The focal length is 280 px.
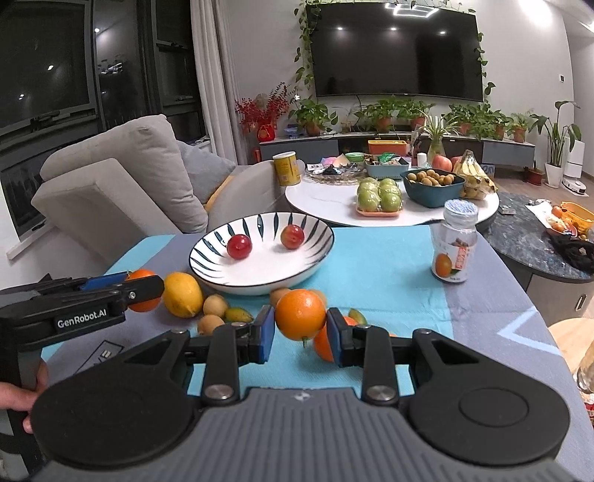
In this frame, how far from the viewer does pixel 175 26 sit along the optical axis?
155.8 cm

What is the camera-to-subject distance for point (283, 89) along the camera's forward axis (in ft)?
7.180

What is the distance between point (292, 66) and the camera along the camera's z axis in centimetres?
214.6

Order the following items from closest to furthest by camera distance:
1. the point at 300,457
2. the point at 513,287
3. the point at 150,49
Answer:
the point at 300,457 < the point at 513,287 < the point at 150,49

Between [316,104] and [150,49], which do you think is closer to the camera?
[150,49]

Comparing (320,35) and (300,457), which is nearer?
(300,457)

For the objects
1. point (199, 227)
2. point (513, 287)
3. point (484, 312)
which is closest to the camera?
point (484, 312)

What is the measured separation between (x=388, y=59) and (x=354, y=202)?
2043mm

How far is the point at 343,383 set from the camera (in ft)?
0.639

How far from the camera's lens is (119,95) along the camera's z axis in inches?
48.73

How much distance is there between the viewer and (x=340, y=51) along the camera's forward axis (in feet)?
6.590

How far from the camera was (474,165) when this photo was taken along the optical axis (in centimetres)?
76.1

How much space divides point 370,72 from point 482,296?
97.53 inches

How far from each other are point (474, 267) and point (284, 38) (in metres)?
2.608

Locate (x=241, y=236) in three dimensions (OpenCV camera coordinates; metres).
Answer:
(-0.077, -0.012, 0.359)

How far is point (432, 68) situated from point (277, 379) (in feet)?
9.053

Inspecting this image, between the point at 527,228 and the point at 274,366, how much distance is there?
98.7cm

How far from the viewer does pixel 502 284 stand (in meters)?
0.259

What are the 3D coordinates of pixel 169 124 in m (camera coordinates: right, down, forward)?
(-0.311, -0.288, 0.558)

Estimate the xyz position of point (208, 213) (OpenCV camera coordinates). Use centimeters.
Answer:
(-27.6, -9.7, 79.9)

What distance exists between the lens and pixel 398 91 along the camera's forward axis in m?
2.118

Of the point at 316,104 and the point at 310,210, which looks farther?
the point at 316,104

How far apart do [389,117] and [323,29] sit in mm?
1037
